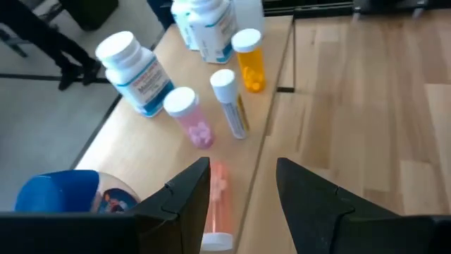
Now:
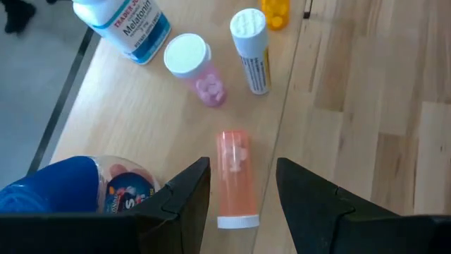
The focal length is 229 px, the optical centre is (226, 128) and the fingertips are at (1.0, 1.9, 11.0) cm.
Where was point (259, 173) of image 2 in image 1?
[236, 204]
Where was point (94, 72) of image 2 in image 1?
[111, 122]
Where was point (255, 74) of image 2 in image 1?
[233, 118]
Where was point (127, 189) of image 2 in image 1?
[119, 202]
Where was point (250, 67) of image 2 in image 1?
[228, 112]
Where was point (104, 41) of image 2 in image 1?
[123, 98]
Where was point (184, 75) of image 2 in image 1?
[177, 114]
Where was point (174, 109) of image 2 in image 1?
[170, 152]
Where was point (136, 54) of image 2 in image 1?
[145, 108]
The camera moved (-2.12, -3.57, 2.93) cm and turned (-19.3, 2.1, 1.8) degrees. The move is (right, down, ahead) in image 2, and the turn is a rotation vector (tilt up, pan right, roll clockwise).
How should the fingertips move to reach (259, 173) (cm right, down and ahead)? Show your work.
Match in image 1: (236, 204)
Lens distortion: small
Corrected for the turn = (236, 204) rotated by (19.3, -2.1, -1.8) degrees = (228, 124)
Disparity in y = 124 - 173 = -49 px
Pixels from centre = 124 - 128 = -4 px
Depth = (focal length * move down - pixels from centre * move ahead) / disparity = (229 * (-3.57) - (-4) * 2.93) / (-49) = (-817.53 - (-11.72)) / (-49) = -805.81 / (-49) = 16.4 cm
Right of the camera = (x - centre x) * depth / focal length = (259 - 226) * 16.4 / 229 = 2.4 cm
Down from the camera = (y - centre y) * depth / focal length = (173 - 128) * 16.4 / 229 = 3.2 cm
Offset = (right, down, depth) - fingertips = (2.4, 3.2, 16.4) - (1.0, 1.9, 11.0) = (1.4, 1.3, 5.4) cm
Is that point where the fingertips would close? no
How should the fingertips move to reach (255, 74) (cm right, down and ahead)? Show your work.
Match in image 1: (233, 118)
Lens distortion: small
Corrected for the turn = (233, 118) rotated by (19.3, -2.1, -1.8) degrees = (223, 36)
Disparity in y = 36 - 74 = -38 px
Pixels from centre = 36 - 128 = -92 px
Depth = (focal length * move down - pixels from centre * move ahead) / disparity = (229 * (-3.57) - (-92) * 2.93) / (-38) = (-817.53 - (-269.56)) / (-38) = -547.97 / (-38) = 14.4 cm
Right of the camera = (x - centre x) * depth / focal length = (255 - 226) * 14.4 / 229 = 1.8 cm
Down from the camera = (y - centre y) * depth / focal length = (74 - 128) * 14.4 / 229 = -3.4 cm
Offset = (right, down, depth) - fingertips = (1.8, -3.4, 14.4) - (1.0, 1.9, 11.0) = (0.8, -5.3, 3.4) cm
Is that point where the fingertips would close? no
